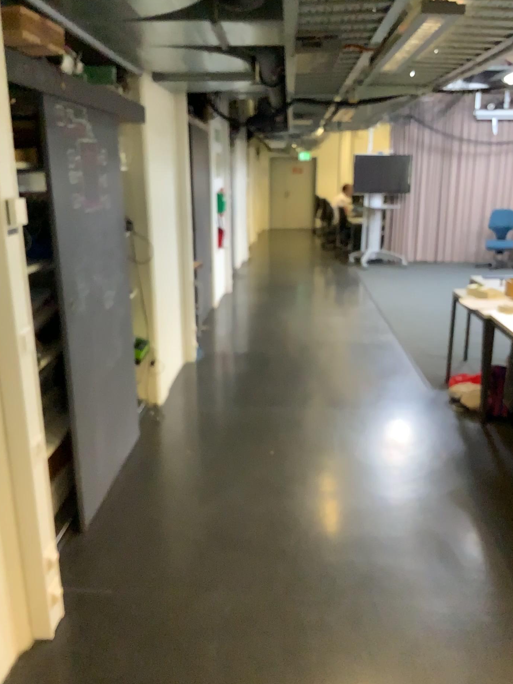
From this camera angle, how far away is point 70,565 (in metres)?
2.53

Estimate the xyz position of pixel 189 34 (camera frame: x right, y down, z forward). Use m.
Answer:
(-0.29, -1.32, 2.55)

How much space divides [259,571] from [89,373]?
120 centimetres

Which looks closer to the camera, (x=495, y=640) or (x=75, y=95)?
(x=495, y=640)

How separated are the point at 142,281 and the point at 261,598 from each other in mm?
2362

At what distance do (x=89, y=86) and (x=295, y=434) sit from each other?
2299mm

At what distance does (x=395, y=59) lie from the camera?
2657 mm

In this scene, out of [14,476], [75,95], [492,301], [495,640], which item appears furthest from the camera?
[492,301]

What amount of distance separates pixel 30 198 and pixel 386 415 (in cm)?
268

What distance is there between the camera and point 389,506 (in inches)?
117

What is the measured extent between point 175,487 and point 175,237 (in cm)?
203

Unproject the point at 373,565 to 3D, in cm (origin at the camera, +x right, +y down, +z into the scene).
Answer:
(49, 94, 253)

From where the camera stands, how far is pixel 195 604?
2305mm

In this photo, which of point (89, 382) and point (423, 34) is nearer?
point (423, 34)

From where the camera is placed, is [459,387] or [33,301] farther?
[459,387]

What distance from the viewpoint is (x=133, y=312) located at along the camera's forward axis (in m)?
4.01

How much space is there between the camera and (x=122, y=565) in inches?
99.4

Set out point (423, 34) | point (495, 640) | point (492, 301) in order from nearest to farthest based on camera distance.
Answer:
point (495, 640)
point (423, 34)
point (492, 301)

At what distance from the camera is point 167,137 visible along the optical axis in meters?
4.13

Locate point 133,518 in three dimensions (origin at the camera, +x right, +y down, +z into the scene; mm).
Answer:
(-588, 845, 2870)

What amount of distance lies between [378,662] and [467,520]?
1031 mm

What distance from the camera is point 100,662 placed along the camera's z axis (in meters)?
2.03

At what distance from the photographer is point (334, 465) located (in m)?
3.39
